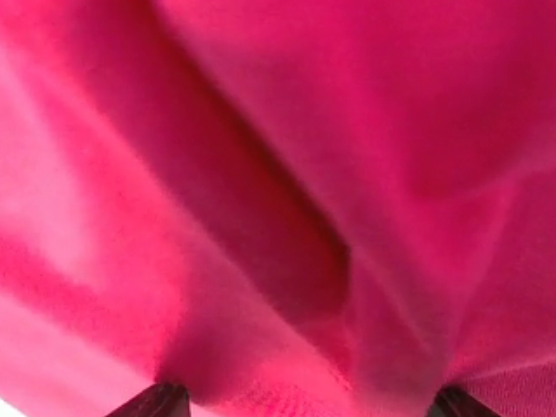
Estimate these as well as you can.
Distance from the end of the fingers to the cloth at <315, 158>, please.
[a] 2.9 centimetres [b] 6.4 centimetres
[b]
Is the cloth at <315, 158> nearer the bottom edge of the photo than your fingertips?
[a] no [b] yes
[a]
